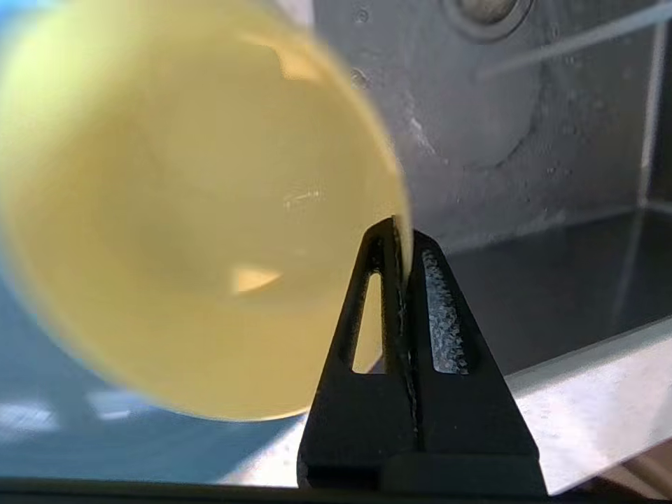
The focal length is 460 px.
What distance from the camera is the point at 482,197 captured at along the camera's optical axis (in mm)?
495

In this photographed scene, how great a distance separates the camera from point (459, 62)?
0.455m

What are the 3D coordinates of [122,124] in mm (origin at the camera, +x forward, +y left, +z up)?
(161, 74, 45)

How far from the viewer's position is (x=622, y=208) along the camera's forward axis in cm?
53.5

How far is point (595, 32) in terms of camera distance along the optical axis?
494 millimetres

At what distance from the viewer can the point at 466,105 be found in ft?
1.533

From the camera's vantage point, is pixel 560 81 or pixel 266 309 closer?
pixel 266 309

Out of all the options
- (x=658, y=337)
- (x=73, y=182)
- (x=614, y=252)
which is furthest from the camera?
(x=614, y=252)

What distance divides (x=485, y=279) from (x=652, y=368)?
5.79 inches

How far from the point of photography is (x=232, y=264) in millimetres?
182

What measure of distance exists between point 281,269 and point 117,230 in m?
0.062

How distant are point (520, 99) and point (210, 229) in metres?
0.420

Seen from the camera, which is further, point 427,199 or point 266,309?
point 427,199

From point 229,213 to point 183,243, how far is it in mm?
21

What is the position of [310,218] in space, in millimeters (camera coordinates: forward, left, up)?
(173, 10, 13)

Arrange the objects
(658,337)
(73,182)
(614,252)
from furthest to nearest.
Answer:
(614,252), (658,337), (73,182)

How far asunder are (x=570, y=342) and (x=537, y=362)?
0.125ft

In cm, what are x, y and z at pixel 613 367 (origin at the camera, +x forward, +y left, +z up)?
(30.8, -19.3, -8.1)

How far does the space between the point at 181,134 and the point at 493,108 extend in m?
0.396

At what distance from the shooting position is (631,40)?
507 millimetres

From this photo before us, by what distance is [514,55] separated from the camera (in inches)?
18.54

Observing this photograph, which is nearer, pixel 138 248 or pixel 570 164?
pixel 138 248

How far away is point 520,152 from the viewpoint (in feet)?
1.627
